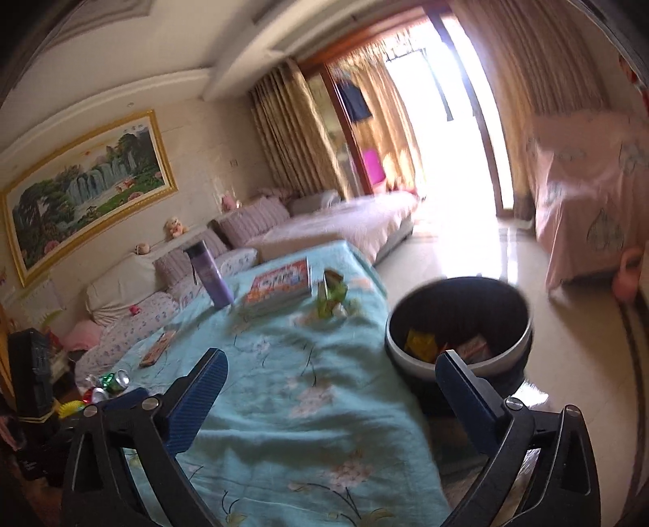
What depth does the camera see the spot at pixel (163, 165) at in m? -> 2.006
Tell me the distance between the camera and the spot at pixel (293, 448). [m] -> 0.218
Give the 3D distance separating the spot at pixel (333, 104) and the spot at pixel (293, 448). [m] -> 2.826
So how far away from us is the spot at pixel (348, 208) in this picture in m? -> 2.002
